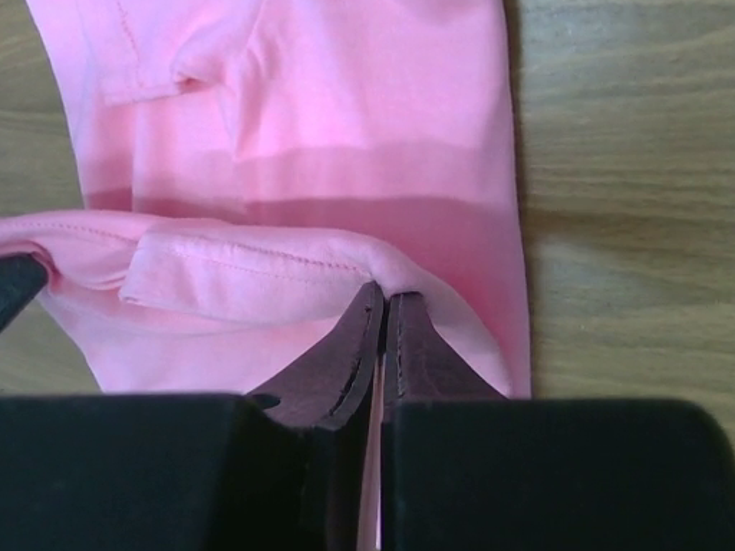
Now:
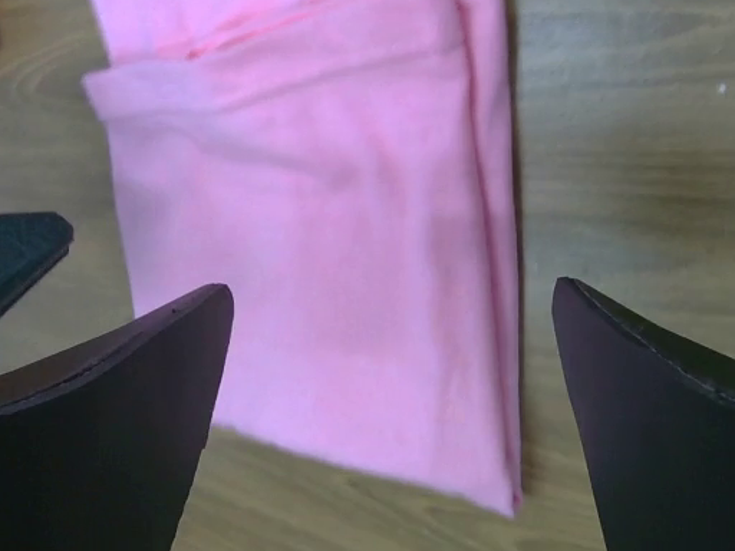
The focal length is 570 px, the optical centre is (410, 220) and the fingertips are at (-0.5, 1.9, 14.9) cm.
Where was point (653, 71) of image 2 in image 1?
[685, 74]
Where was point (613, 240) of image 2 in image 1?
[640, 271]
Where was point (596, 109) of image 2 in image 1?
[616, 121]
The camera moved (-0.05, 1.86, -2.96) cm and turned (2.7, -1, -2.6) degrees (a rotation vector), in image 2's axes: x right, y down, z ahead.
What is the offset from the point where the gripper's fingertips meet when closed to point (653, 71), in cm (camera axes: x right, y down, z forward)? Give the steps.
Same point in image 1: (685, 74)
Lens distortion: small
Without the rotation = (685, 74) rotated by (-2.7, 1, 2.6) degrees = (700, 114)
Disparity in x = 700 − 653 = 47 px
Pixels from centre = 700 − 410 = 290 px
Depth = (focal length × move right − pixels from centre × move ahead) ÷ disparity = (570 × (-0.05) − 290 × (-2.96)) ÷ 47 = (-28.5 − (-858.4)) ÷ 47 = 829.9 ÷ 47 = 17.7 cm
Right of the camera = (x − centre x) × depth ÷ focal length = (653 − 410) × 17.7 ÷ 570 = 7.5 cm
Down from the camera = (y − centre y) × depth ÷ focal length = (71 − 220) × 17.7 ÷ 570 = -4.6 cm
From the fingertips = (right, down, depth) − fingertips = (7.5, -4.6, 17.7) − (-0.5, 1.9, 14.9) = (8.0, -6.5, 2.8) cm
Would closing now pinch that exact spot? no
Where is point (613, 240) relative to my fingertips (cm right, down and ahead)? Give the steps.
Same point in image 1: (640, 271)
Lens distortion: small
Without the rotation = (640, 271) rotated by (-2.7, 1, 2.6) degrees = (650, 309)
Disparity in y = 309 − 240 = 69 px
Pixels from centre = 309 − 220 = 89 px
Depth = (focal length × move down − pixels from centre × move ahead) ÷ disparity = (570 × 1.86 − 89 × (-2.96)) ÷ 69 = (1060.2 − (-263.44)) ÷ 69 = 1323.64 ÷ 69 = 19.2 cm
Right of the camera = (x − centre x) × depth ÷ focal length = (613 − 410) × 19.2 ÷ 570 = 6.8 cm
Down from the camera = (y − centre y) × depth ÷ focal length = (240 − 220) × 19.2 ÷ 570 = 0.7 cm
From the fingertips = (right, down, depth) − fingertips = (6.8, 0.7, 19.2) − (-0.5, 1.9, 14.9) = (7.3, -1.2, 4.3) cm
Would closing now pinch that exact spot? no
